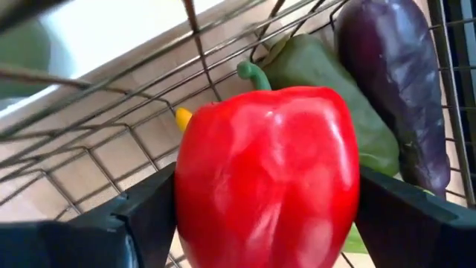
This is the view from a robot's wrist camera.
1. Estimate the offset from the camera to the red pepper in m, expressed along x right, y down, z forward.
(0.009, 0.013, 0.071)
2. hey, could you tell me where the purple eggplant is compared to the gripper's fingertips? i'd like x, y, z in m, with the camera's axes being x right, y down, z forward.
(0.079, -0.046, 0.019)
